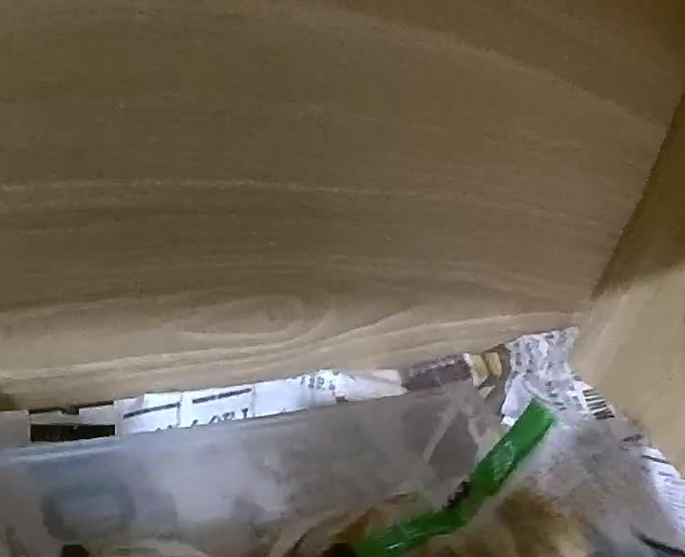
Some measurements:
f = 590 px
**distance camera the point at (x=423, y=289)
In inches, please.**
Approximately 12.7 inches.

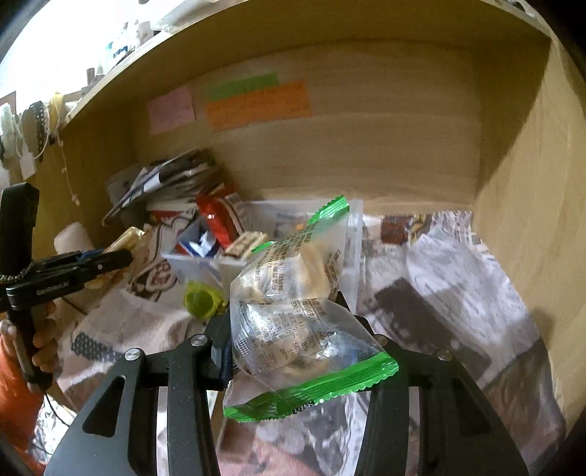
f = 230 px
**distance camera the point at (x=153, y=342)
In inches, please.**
Approximately 9.1 inches.

